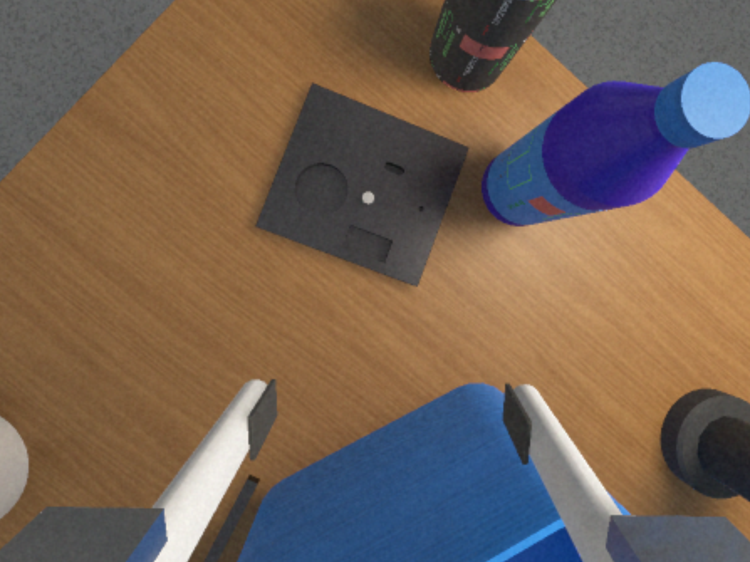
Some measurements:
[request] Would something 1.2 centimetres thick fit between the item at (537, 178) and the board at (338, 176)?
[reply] yes
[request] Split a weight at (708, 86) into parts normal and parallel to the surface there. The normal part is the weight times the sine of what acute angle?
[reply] 90°
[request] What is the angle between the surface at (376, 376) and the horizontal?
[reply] 0°
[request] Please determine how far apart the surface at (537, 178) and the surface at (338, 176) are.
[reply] 15.8 centimetres
